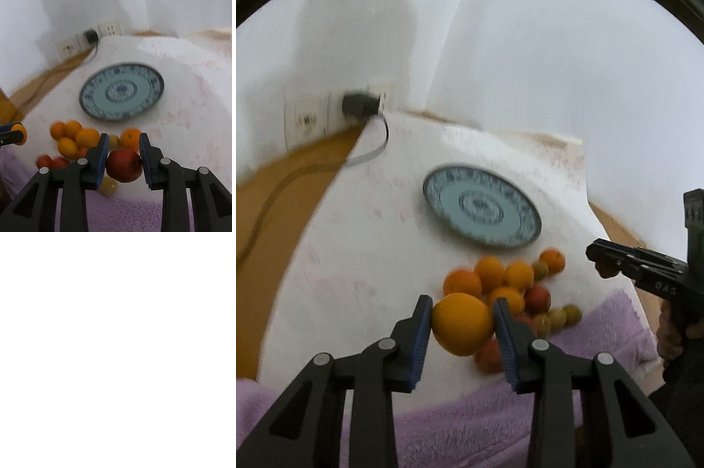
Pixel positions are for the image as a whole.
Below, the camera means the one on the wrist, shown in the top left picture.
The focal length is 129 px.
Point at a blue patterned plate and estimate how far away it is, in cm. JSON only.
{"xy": [122, 91], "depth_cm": 26.9}
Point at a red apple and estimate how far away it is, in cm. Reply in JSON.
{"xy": [123, 165], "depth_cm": 9.3}
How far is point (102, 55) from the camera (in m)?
0.41
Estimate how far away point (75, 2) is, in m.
0.34
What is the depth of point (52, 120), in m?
0.26
